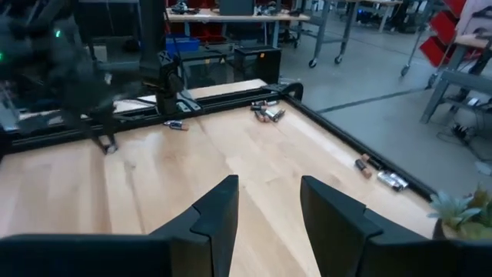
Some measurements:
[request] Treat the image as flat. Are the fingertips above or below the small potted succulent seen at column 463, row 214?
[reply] Above.
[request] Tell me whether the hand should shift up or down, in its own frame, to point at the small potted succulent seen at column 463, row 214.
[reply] Down.
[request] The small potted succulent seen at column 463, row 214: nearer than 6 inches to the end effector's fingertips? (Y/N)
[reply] N.
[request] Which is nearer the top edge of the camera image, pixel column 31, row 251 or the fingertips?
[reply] The fingertips.
